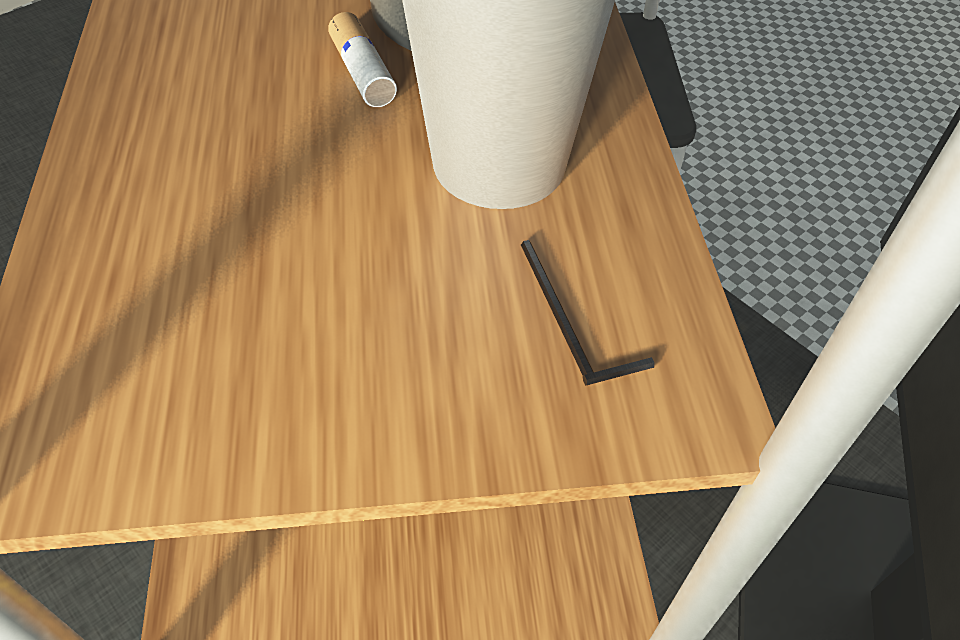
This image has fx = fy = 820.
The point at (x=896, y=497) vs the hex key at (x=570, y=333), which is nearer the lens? The hex key at (x=570, y=333).
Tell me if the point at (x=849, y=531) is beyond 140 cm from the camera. No.
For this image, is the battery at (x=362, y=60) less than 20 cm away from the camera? No.
